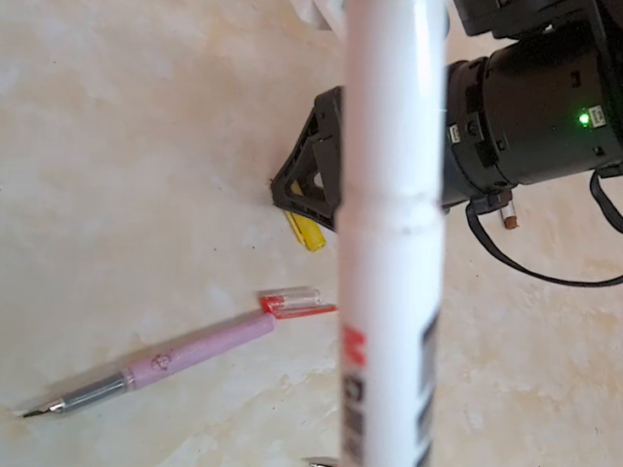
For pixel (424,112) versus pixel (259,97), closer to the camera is pixel (424,112).
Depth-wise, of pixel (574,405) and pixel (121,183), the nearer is pixel (121,183).
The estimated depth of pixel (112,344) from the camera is 11in.
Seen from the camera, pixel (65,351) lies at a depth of 11in.
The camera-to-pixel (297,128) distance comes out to 15in.
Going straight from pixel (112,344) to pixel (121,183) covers 3in.
